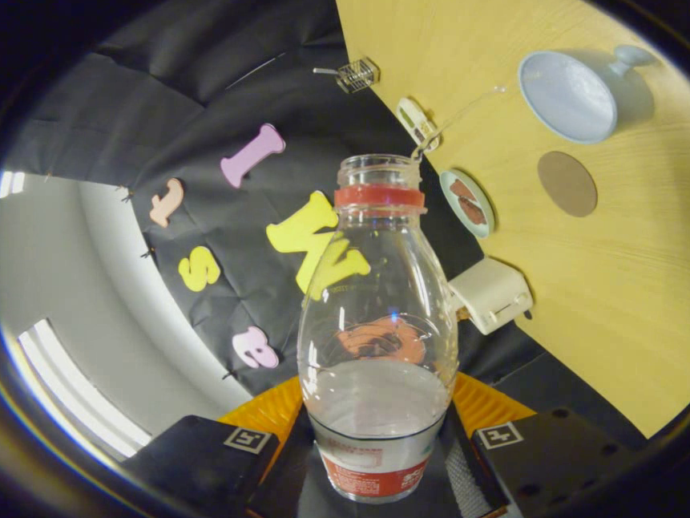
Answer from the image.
From where this photo was taken, how far away is the bottle at (379, 317)? I need it in inches.
=> approximately 2.9 inches
please estimate depth for the white box at (491, 293)
I need it in inches.
=> approximately 19.5 inches
Tell me how far it is between the spot at (234, 339) and the bottle at (379, 317). I need it in inches.
=> approximately 50.3 inches
Estimate how far from the lens the small dish at (467, 203) is. I need it in inches.
=> approximately 21.8 inches
For the log: distance between the white box at (491, 293) and the small dish at (467, 203)? I need it in inches.
=> approximately 9.6 inches
So how far away from us is the spot at (565, 201) in this picture? I need it in inches.
=> approximately 9.0 inches
What's the camera depth reading for the spot at (445, 321)? I need it in inches.
=> approximately 3.1 inches
